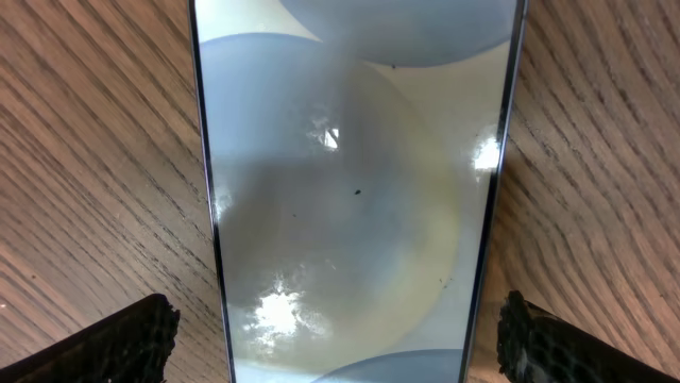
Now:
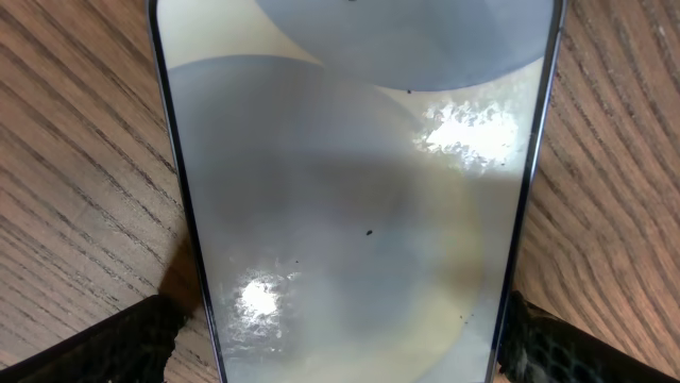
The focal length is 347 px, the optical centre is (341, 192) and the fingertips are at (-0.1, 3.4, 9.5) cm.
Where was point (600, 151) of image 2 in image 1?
[574, 134]
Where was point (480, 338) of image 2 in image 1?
[459, 304]
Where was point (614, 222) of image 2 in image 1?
[591, 204]
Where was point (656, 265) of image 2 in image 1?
[634, 250]
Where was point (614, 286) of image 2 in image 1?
[594, 269]
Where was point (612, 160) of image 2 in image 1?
[585, 142]
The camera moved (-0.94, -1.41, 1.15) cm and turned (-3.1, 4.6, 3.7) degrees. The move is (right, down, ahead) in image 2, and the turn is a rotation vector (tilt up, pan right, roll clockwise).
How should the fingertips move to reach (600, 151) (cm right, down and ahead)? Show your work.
Same point in image 1: (574, 134)
Lens distortion: small
With the camera's turn undone = (574, 134) rotated by (3.1, -4.6, -3.7) degrees = (533, 104)
Disparity in x = 533 − 600 = -67 px
Pixels from centre = 533 − 341 = 192 px
Depth = (focal length × move right − pixels from centre × move ahead) ÷ disparity = (347 × (-0.94) − 192 × 1.15) ÷ (-67) = (-326.18 − 220.8) ÷ (-67) = -546.98 ÷ (-67) = 8.2 cm
Right of the camera = (x − centre x) × depth ÷ focal length = (600 − 341) × 8.2 ÷ 347 = 6.1 cm
Down from the camera = (y − centre y) × depth ÷ focal length = (151 − 192) × 8.2 ÷ 347 = -1.0 cm
Offset = (right, down, depth) − fingertips = (6.1, -1.0, 8.2) − (-0.1, 3.4, 9.5) = (6.2, -4.4, -1.3) cm
If I closed now, would that point be between the fingertips? no
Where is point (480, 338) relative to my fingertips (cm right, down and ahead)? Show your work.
Same point in image 1: (459, 304)
Lens distortion: small
With the camera's turn undone = (459, 304) rotated by (3.1, -4.6, -3.7) degrees = (433, 275)
Disparity in y = 275 − 338 = -63 px
Pixels from centre = 275 − 192 = 83 px
Depth = (focal length × move down − pixels from centre × move ahead) ÷ disparity = (347 × (-1.41) − 83 × 1.15) ÷ (-63) = (-489.27 − 95.45) ÷ (-63) = -584.72 ÷ (-63) = 9.3 cm
Right of the camera = (x − centre x) × depth ÷ focal length = (480 − 341) × 9.3 ÷ 347 = 3.7 cm
Down from the camera = (y − centre y) × depth ÷ focal length = (338 − 192) × 9.3 ÷ 347 = 3.9 cm
Offset = (right, down, depth) − fingertips = (3.7, 3.9, 9.3) − (-0.1, 3.4, 9.5) = (3.8, 0.5, -0.2) cm
If I closed now, would that point be between the fingertips? maybe
